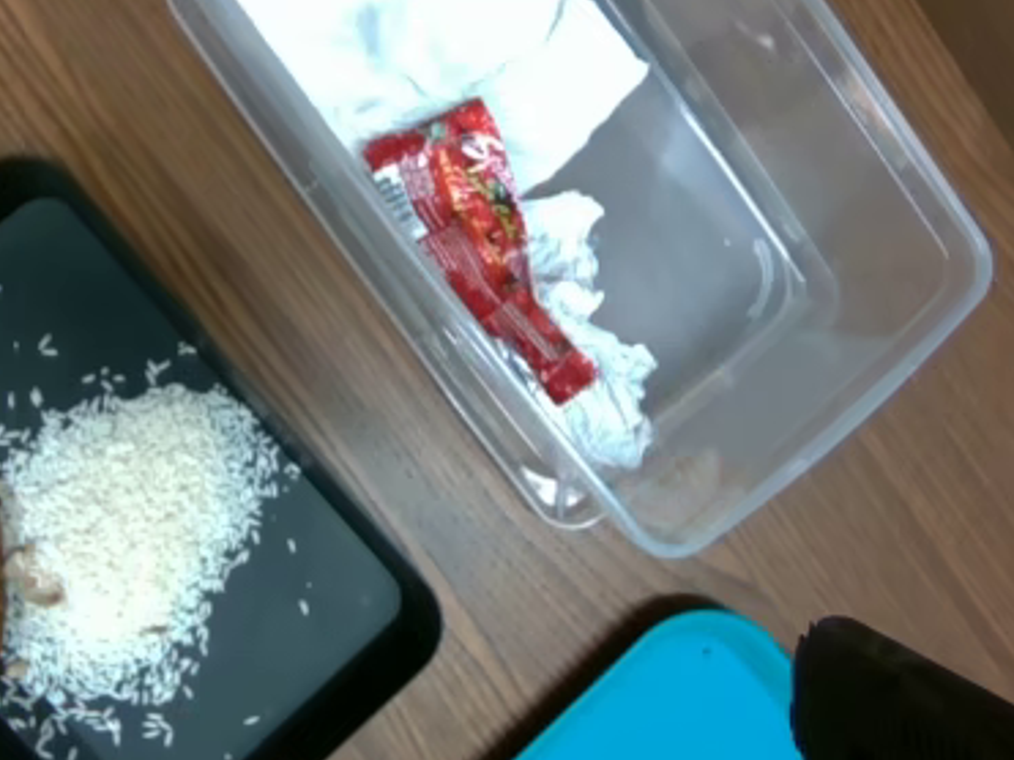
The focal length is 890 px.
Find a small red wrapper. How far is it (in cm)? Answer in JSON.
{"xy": [444, 176], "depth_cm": 38.1}
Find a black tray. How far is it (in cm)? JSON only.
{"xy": [12, 269], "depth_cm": 38.1}
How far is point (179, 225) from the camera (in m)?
0.397
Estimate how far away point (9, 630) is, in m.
0.375
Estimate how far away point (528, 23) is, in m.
0.397
